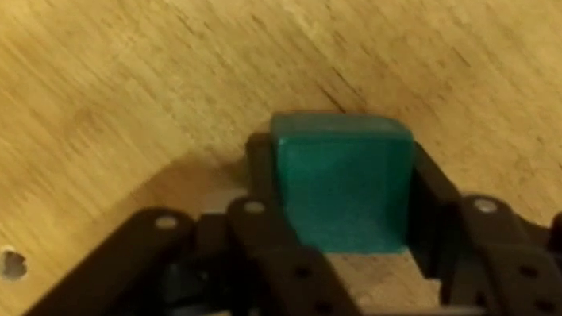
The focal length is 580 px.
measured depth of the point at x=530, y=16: 17.2 cm.
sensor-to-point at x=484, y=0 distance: 17.0 cm.
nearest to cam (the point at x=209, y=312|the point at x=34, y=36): The point at x=209, y=312.
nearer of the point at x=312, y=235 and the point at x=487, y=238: The point at x=487, y=238.
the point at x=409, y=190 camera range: 15.8 cm.
